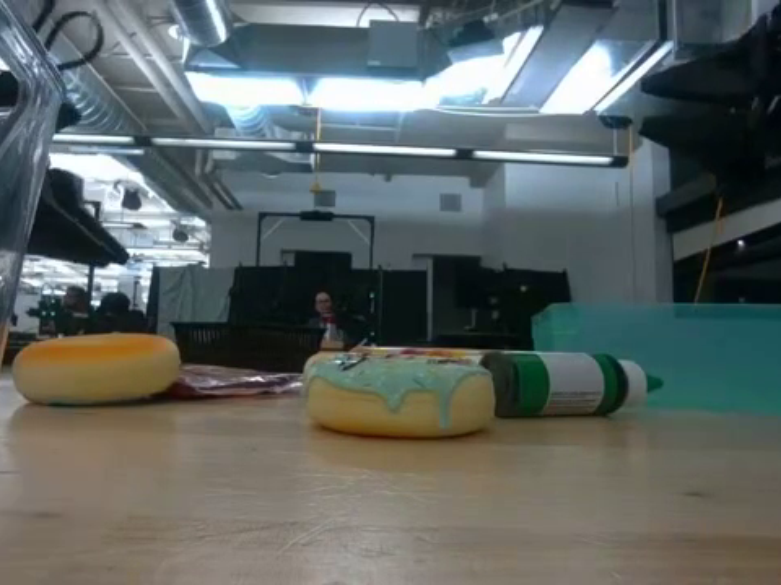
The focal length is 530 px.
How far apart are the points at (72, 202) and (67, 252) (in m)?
0.068
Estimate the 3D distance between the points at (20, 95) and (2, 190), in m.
0.072
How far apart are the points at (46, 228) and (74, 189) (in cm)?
6.9
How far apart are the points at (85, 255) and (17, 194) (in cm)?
5.5
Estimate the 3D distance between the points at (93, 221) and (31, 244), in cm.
6.5
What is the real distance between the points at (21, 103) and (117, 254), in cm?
12.0
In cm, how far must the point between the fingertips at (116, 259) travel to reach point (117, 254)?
2.0
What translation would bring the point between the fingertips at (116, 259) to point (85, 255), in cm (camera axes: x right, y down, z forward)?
-0.8, 0.0, -3.0
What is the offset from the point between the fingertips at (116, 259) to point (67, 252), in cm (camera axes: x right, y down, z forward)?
-1.7, -0.2, -3.5
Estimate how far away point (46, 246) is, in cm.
35.6
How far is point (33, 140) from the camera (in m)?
0.393
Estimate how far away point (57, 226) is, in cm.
35.6
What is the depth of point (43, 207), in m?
0.348
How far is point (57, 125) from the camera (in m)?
0.397
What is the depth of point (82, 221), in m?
0.412
